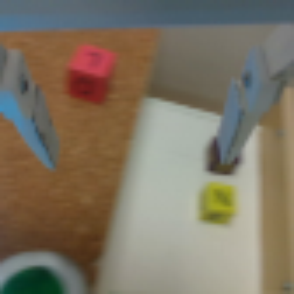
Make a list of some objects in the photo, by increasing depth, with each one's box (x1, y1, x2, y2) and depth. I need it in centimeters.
- red cube: [66, 46, 116, 102]; 32.9 cm
- yellow cube: [200, 182, 238, 224]; 43.9 cm

